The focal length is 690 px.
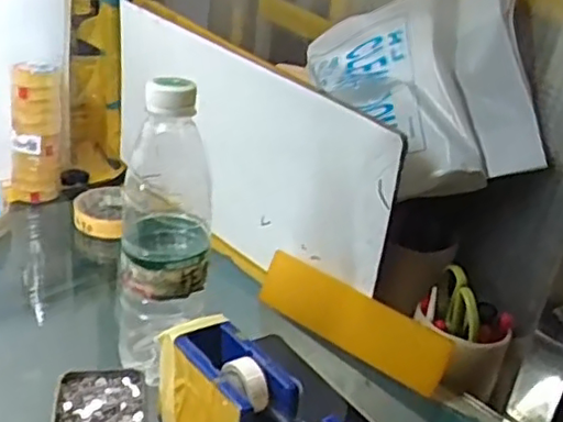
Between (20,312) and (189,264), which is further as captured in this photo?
(20,312)

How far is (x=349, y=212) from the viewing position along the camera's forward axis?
601 mm

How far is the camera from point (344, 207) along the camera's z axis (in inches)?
23.79

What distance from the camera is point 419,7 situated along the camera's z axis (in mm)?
603

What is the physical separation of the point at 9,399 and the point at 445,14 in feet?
2.129

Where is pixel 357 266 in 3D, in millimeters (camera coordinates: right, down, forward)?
(67, 49, 604)

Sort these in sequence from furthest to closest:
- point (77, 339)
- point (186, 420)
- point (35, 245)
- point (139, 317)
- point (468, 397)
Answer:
1. point (77, 339)
2. point (35, 245)
3. point (468, 397)
4. point (139, 317)
5. point (186, 420)

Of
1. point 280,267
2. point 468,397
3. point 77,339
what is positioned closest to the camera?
point 468,397

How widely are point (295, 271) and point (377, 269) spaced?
3.39 inches

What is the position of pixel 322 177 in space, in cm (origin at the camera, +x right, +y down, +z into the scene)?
(3.7, -3.0, 62.1)

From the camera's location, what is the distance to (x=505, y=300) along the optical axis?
2.067ft

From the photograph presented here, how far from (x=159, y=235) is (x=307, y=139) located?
0.165m

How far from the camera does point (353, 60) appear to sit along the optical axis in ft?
2.164

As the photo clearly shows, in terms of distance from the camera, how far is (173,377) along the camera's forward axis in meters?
0.455

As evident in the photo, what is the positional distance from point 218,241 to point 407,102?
0.263 metres

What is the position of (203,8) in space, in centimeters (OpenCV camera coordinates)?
(-11.1, -29.1, 100.1)

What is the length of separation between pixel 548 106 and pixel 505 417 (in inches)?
10.15

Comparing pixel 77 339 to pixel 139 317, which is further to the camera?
pixel 77 339

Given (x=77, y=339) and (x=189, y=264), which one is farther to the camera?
(x=77, y=339)

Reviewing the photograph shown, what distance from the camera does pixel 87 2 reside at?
81.8 centimetres

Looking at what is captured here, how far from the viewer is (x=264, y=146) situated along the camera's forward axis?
26.47 inches

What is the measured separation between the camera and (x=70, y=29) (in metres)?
0.819

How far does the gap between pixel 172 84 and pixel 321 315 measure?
0.272 m
